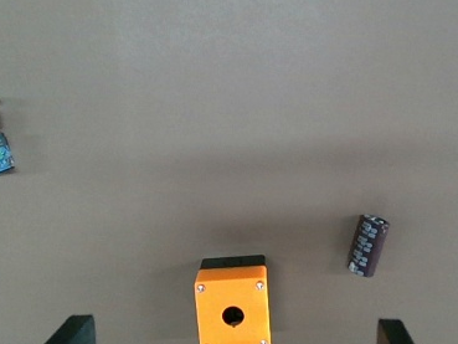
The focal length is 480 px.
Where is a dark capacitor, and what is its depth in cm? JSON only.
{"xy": [372, 229], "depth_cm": 51.3}
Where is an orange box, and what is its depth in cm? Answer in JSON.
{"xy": [232, 287], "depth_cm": 47.9}
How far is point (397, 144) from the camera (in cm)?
51.9
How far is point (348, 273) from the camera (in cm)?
54.5
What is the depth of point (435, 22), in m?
0.497
